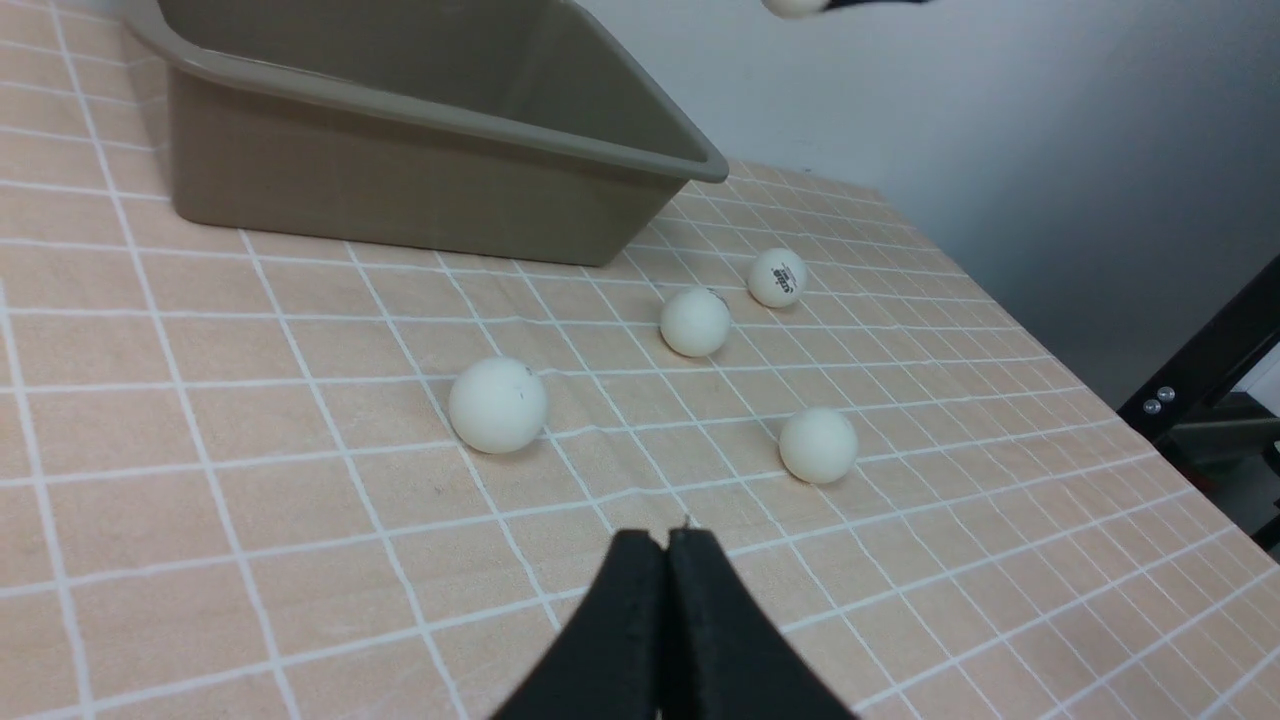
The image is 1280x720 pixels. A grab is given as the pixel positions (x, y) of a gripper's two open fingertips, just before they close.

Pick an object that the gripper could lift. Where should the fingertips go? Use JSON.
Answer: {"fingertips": [[760, 422], [854, 498]]}

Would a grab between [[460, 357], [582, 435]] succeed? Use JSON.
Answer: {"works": false, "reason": "misses"}

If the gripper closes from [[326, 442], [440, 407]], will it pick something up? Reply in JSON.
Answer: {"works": false, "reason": "finger_hits_object"}

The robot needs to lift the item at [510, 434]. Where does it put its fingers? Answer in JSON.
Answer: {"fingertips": [[406, 401], [564, 448]]}

